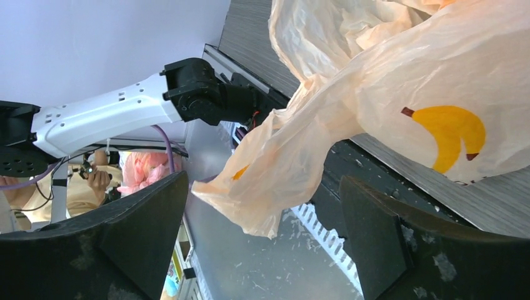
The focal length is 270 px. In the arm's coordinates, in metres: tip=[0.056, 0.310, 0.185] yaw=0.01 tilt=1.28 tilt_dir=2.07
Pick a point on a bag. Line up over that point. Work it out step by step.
Bag: pixel (414, 81)
Where the gripper would land: (305, 182)
Error right in the image ≈ 0.058 m
Error up in the image ≈ 0.051 m
Image right, in the arm's axes = (cos(yaw), sin(yaw)) = (cos(0.01), sin(0.01)) = (1.000, 0.010)
Image up, in the arm's axes = (-sin(yaw), cos(yaw)) = (-0.010, 1.000)
Move = error right * image right + error up * image up = 0.058 * (1.000, 0.010) + 0.051 * (-0.010, 1.000) = (0.057, 0.052) m
Target = tip + move = (0.056, 0.310) + (0.057, 0.052) = (0.113, 0.362) m
Length of the move = sqrt(0.057^2 + 0.052^2) = 0.077 m
Lined up already (within 0.02 m)? 0.077 >= 0.02, so no
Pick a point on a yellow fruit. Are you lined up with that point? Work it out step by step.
Yellow fruit: pixel (451, 123)
Where the gripper would land: (305, 182)
Error right in the image ≈ 0.064 m
Error up in the image ≈ 0.031 m
Image right, in the arm's axes = (cos(yaw), sin(yaw)) = (cos(0.01), sin(0.01)) = (1.000, 0.010)
Image up, in the arm's axes = (-sin(yaw), cos(yaw)) = (-0.010, 1.000)
Move = error right * image right + error up * image up = 0.064 * (1.000, 0.010) + 0.031 * (-0.010, 1.000) = (0.064, 0.032) m
Target = tip + move = (0.056, 0.310) + (0.064, 0.032) = (0.120, 0.342) m
Length of the move = sqrt(0.064^2 + 0.032^2) = 0.072 m
Lined up (within 0.02 m)? 0.072 >= 0.02, so no
